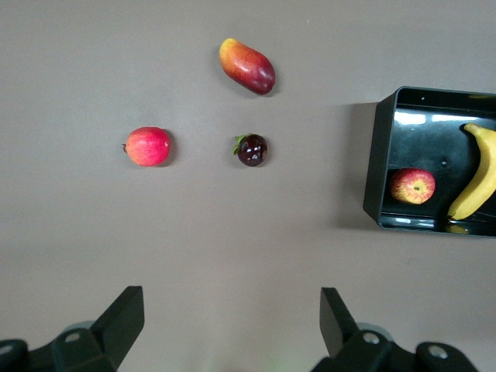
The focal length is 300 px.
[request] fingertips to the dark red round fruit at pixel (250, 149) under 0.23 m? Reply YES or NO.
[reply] NO
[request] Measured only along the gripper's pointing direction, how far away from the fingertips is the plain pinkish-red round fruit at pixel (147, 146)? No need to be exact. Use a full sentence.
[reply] Depth-wise, along the approach, the plain pinkish-red round fruit at pixel (147, 146) lies in front of the fingers by 39 cm.
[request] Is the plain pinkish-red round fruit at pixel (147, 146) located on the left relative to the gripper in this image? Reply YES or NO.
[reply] YES
